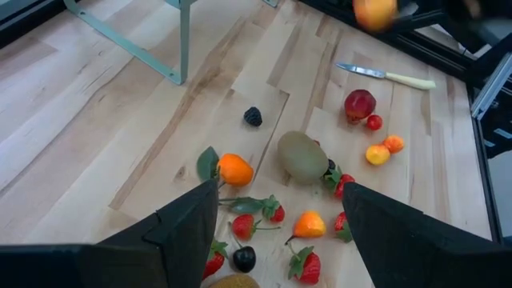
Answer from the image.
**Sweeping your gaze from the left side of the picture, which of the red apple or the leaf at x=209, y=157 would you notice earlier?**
the leaf

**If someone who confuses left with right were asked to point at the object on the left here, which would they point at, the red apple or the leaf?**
the red apple

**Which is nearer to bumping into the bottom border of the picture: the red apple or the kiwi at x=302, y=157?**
the kiwi

